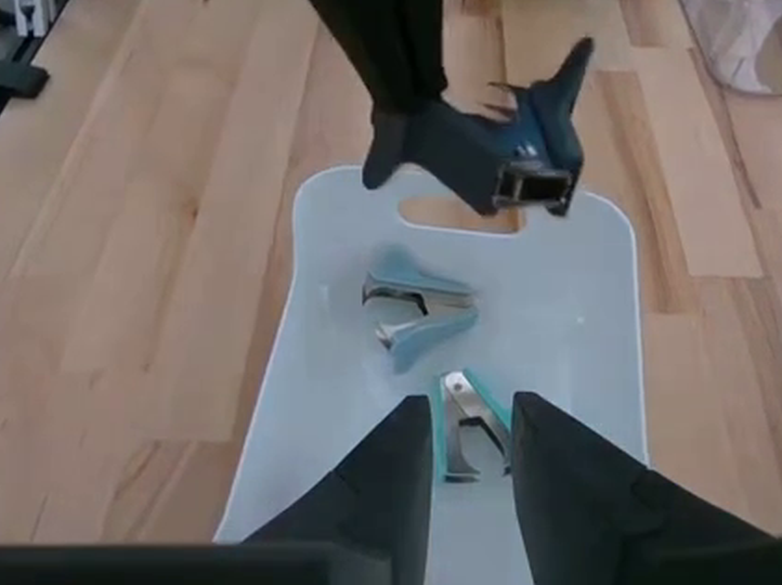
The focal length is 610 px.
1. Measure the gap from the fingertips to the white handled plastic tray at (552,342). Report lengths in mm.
Approx. 196 millimeters
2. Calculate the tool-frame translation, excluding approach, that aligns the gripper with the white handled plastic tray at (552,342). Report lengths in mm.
56 millimeters to the right; 61 millimeters down
